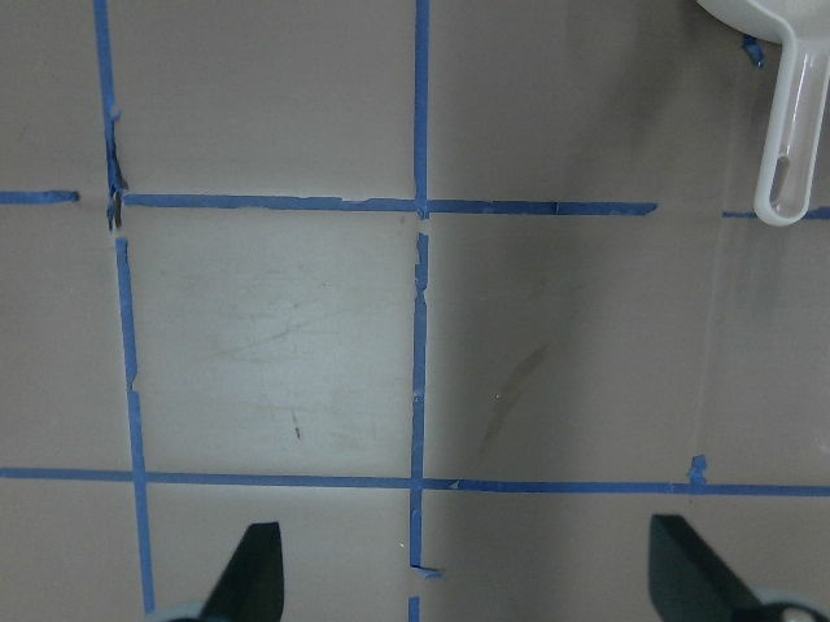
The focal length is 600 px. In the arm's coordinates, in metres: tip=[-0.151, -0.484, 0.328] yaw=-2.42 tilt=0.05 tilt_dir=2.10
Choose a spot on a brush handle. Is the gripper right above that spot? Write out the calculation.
Brush handle: at (785, 180)
Spot straight below the gripper: (440, 317)
Offset right in the picture ≈ 0.226 m
Offset up in the picture ≈ 0.101 m
Picture right, in the arm's axes = (cos(yaw), sin(yaw)) = (cos(-2.42), sin(-2.42)) = (-0.751, -0.661)
Picture up, in the arm's axes = (-sin(yaw), cos(yaw)) = (0.661, -0.751)
Move = offset right * picture right + offset up * picture up = 0.226 * (-0.751, -0.661) + 0.101 * (0.661, -0.751) = (-0.103, -0.225) m
New position = tip + move = (-0.151, -0.484) + (-0.103, -0.225) = (-0.254, -0.709) m
Distance to move = sqrt((-0.103)^2 + (-0.225)^2) = 0.247 m
Lined up (within 0.02 m)? 0.247 >= 0.02, so no
